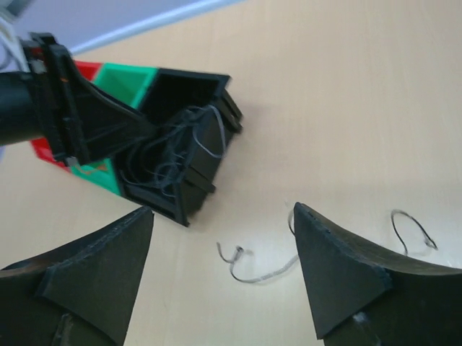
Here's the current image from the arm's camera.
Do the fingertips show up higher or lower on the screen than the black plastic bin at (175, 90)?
lower
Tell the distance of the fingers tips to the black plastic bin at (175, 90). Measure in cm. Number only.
30.4
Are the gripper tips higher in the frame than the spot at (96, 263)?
yes
